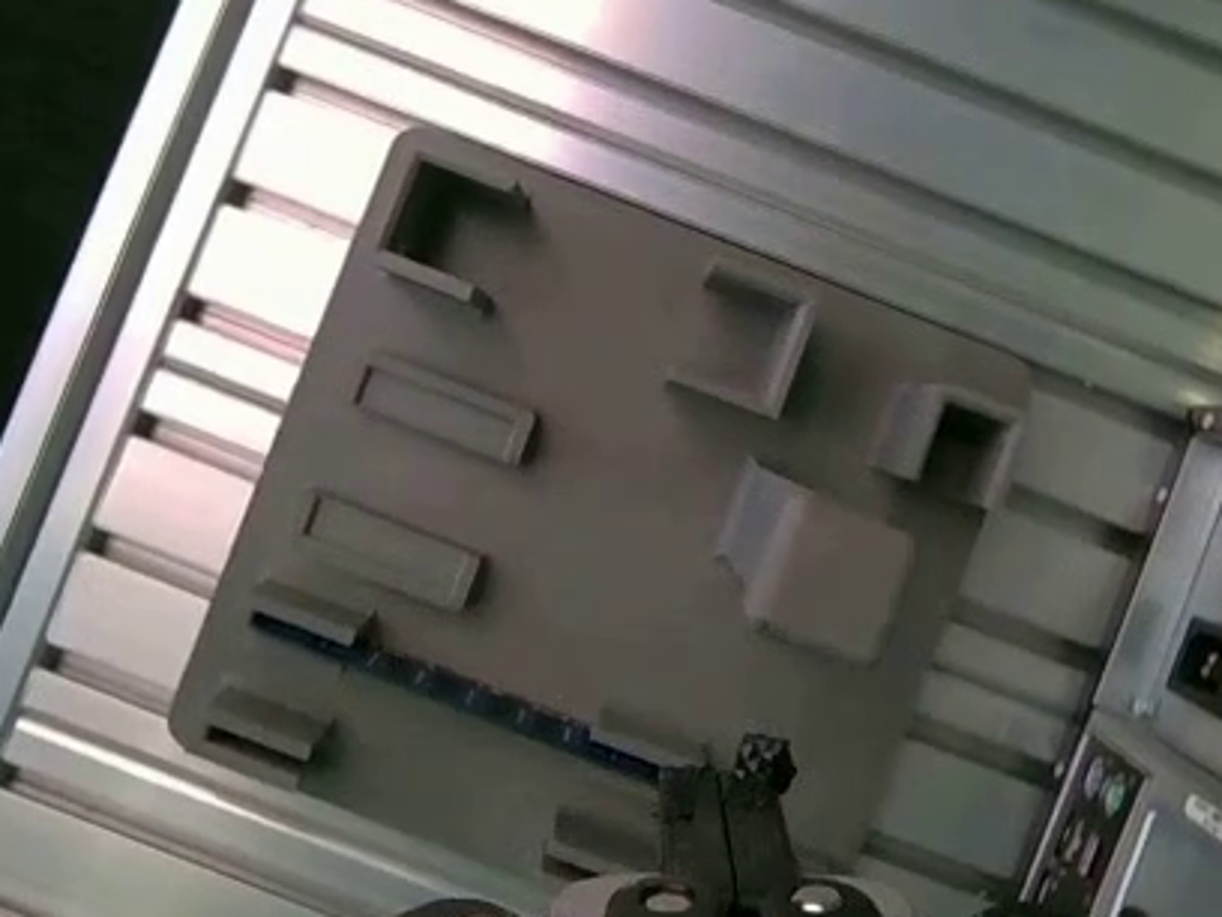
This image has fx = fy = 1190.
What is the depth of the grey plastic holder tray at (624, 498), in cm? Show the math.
Physical span ~ 21.3 cm
Opposite edges: (283, 427), (916, 674)
Span in the image = sqrt((916 - 283)**2 + (674 - 427)**2) = 679 px
Distance = focal length * physical span / span in the image = 1190 * 21.3 / 679 = 37.3 cm
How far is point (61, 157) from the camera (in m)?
1.184
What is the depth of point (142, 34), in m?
1.189
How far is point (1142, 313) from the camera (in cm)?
38.3
